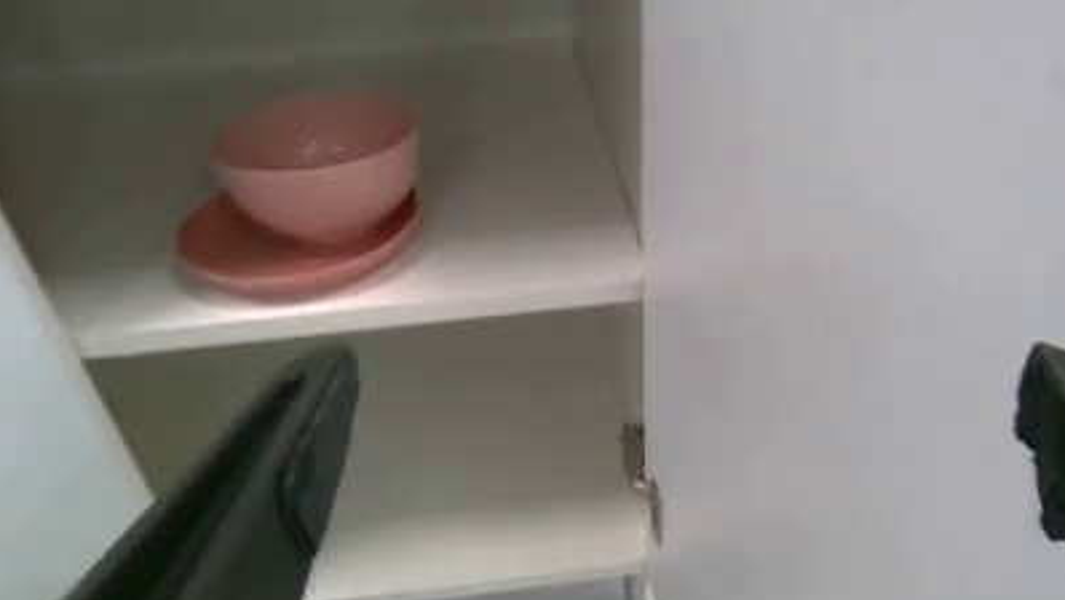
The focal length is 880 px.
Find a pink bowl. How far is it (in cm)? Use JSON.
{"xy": [319, 178], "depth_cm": 55.5}
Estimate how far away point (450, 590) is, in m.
0.75
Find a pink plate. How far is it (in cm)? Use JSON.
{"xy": [252, 261], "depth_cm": 58.5}
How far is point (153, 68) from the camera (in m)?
0.87
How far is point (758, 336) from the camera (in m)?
0.43
